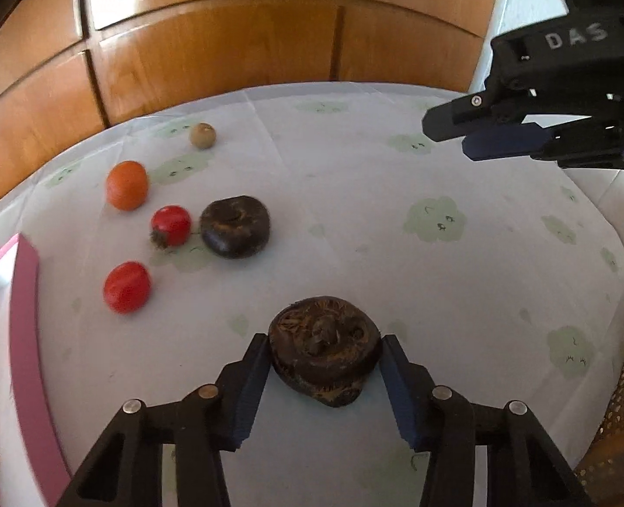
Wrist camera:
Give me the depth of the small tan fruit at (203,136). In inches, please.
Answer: 8.6 inches
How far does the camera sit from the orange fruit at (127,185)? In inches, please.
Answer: 6.2 inches
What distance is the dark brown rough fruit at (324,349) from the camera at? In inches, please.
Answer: 3.8 inches
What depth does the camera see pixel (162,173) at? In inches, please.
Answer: 8.1 inches
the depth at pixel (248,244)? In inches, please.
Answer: 5.5 inches
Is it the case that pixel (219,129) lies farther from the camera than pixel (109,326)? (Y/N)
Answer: Y
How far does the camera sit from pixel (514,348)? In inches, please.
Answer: 4.8 inches
